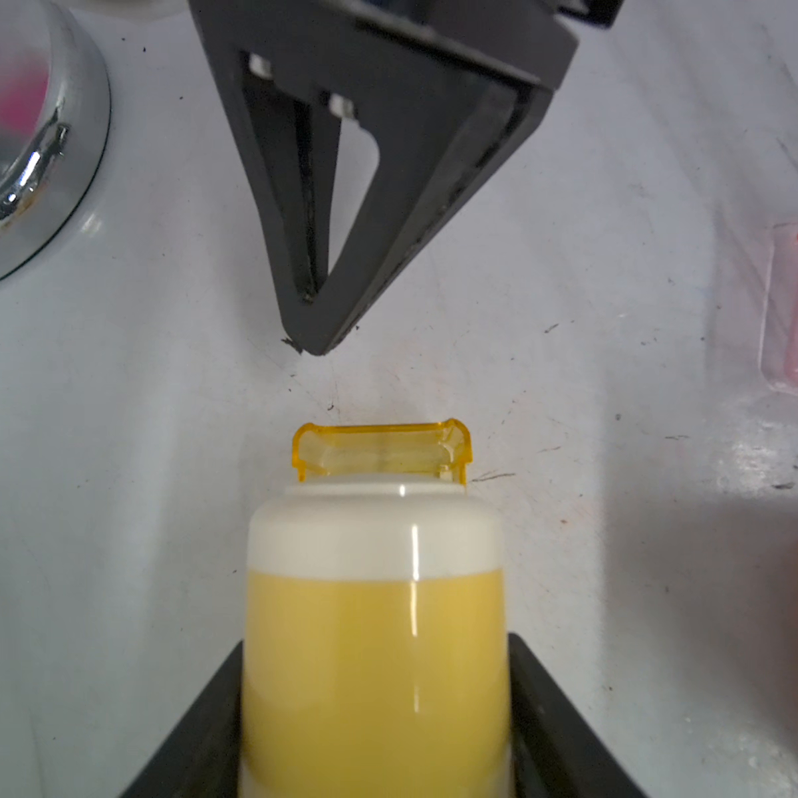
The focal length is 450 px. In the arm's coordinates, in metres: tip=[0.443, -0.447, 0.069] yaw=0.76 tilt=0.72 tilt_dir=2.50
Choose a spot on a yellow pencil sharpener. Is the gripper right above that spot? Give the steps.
Yellow pencil sharpener: at (374, 567)
Where the gripper would land: (353, 652)
Offset right in the image ≈ 0.007 m
Offset up in the image ≈ 0.019 m
Image right, in the arm's axes = (cos(yaw), sin(yaw)) = (cos(0.76), sin(0.76)) = (0.725, 0.689)
Image up, in the arm's axes = (-sin(yaw), cos(yaw)) = (-0.689, 0.725)
Move = offset right * image right + offset up * image up = 0.007 * (0.725, 0.689) + 0.019 * (-0.689, 0.725) = (-0.008, 0.019) m
New position = tip + move = (0.443, -0.447) + (-0.008, 0.019) = (0.435, -0.428) m
Length of the move = sqrt((-0.008)^2 + 0.019^2) = 0.021 m
Lined up (within 0.02 m)? 0.021 >= 0.02, so no
